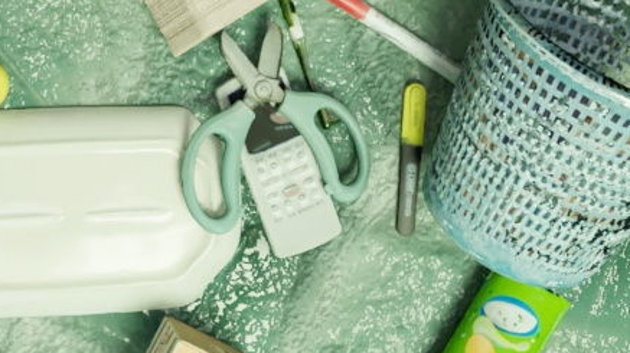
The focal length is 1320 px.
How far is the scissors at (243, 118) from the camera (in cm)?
102.9
